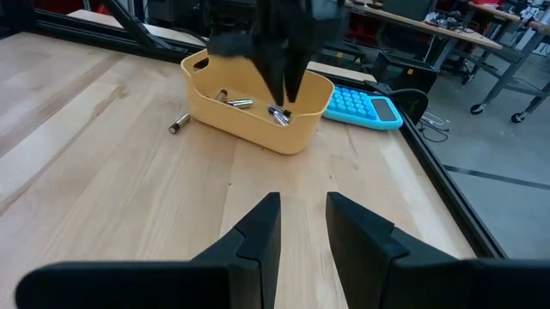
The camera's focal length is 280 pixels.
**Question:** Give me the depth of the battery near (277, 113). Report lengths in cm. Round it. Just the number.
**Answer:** 46

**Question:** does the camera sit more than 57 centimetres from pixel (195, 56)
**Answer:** No

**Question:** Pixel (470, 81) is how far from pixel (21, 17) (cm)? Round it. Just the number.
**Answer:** 507

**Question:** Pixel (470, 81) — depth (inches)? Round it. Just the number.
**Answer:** 164

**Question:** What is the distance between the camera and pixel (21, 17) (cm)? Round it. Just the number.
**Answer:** 50

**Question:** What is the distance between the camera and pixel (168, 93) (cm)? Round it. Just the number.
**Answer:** 46

